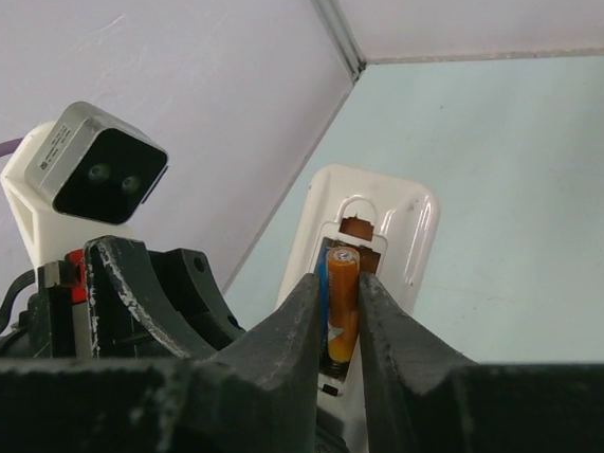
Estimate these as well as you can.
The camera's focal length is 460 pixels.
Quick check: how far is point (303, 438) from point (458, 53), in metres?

0.813 metres

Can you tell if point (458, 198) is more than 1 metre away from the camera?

no

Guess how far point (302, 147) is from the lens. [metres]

0.855 metres

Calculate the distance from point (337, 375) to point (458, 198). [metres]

0.483 metres

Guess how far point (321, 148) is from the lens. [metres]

0.783 metres

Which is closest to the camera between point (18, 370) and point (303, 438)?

point (18, 370)

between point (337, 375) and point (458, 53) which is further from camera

point (458, 53)

